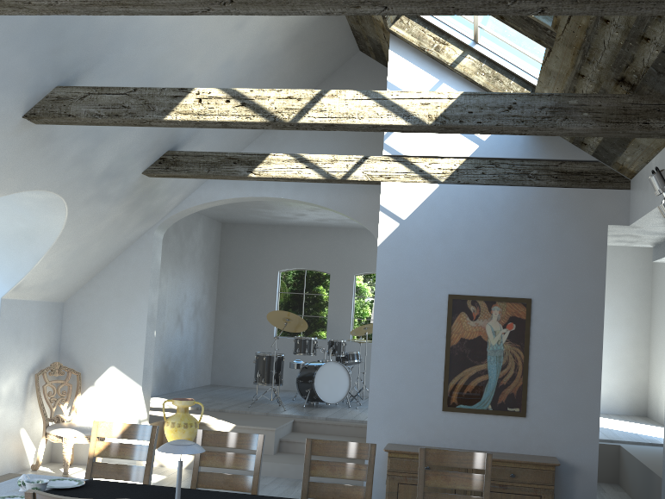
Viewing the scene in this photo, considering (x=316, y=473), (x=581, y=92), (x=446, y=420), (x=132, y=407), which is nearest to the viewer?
(x=316, y=473)

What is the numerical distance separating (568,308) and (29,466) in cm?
590

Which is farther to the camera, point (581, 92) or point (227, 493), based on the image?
point (581, 92)

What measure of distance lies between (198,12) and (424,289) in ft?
13.1

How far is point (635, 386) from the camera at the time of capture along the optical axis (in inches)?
491

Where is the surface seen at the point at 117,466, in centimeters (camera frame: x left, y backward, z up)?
(145, -518, -147)

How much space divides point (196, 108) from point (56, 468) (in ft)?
16.4

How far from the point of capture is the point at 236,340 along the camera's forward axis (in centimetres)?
1382

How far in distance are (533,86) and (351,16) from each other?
1947 millimetres

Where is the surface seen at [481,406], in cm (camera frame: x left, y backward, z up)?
(-132, -668, -139)

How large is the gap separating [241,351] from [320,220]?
2.90 meters

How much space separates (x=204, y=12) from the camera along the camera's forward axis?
3.43 metres

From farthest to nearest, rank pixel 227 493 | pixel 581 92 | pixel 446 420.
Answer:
pixel 446 420
pixel 581 92
pixel 227 493

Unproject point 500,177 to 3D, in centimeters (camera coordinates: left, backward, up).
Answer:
(-152, -688, 65)

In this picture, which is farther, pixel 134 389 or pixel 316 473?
pixel 134 389

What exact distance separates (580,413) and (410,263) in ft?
6.53

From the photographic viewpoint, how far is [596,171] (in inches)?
265

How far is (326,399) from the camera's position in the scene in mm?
11029

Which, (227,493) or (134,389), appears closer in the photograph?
(227,493)

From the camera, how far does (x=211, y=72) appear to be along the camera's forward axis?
6.83 meters

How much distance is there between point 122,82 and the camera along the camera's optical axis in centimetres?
606

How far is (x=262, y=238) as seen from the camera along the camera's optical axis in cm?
1393

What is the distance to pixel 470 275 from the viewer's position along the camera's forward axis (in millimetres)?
6825
